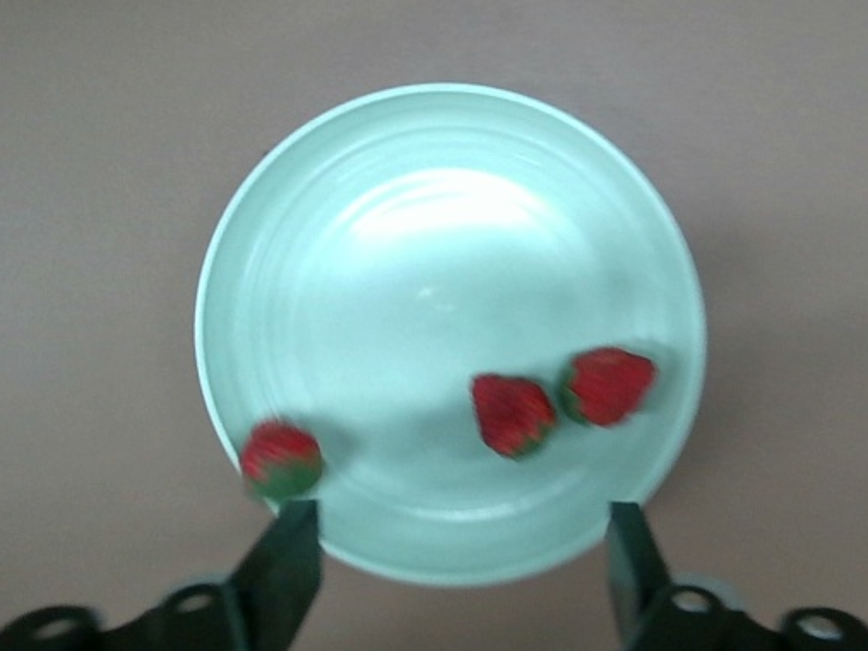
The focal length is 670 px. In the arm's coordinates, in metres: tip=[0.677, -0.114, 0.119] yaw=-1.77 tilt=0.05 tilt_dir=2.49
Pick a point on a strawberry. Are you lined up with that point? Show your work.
Strawberry: at (517, 417)
Going straight down, the gripper lands at: (484, 403)
Error right in the image ≈ 0.013 m
Error up in the image ≈ -0.004 m
Image right, in the arm's axes = (cos(yaw), sin(yaw)) = (cos(-1.77), sin(-1.77)) = (-0.198, -0.980)
Image up, in the arm's axes = (-sin(yaw), cos(yaw)) = (0.980, -0.198)
Move = error right × image right + error up × image up = 0.013 × (-0.198, -0.980) + (-0.004) × (0.980, -0.198) = (-0.006, -0.012) m
New position = tip + move = (0.677, -0.114) + (-0.006, -0.012) = (0.671, -0.126) m
Length of the move = √((-0.006)² + (-0.012)²) = 0.013 m
Lined up (within 0.02 m)? 0.013 < 0.02, so yes
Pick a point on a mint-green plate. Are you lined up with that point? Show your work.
Mint-green plate: at (437, 235)
Going straight down, the gripper lands at: (484, 403)
Error right in the image ≈ -0.018 m
Error up in the image ≈ 0.065 m
Image right, in the arm's axes = (cos(yaw), sin(yaw)) = (cos(-1.77), sin(-1.77)) = (-0.198, -0.980)
Image up, in the arm's axes = (-sin(yaw), cos(yaw)) = (0.980, -0.198)
Move = error right × image right + error up × image up = -0.018 × (-0.198, -0.980) + 0.065 × (0.980, -0.198) = (0.067, 0.005) m
New position = tip + move = (0.677, -0.114) + (0.067, 0.005) = (0.744, -0.109) m
Length of the move = √(0.067² + 0.005²) = 0.067 m
Lined up (within 0.02 m)? 0.067 ≥ 0.02, so no
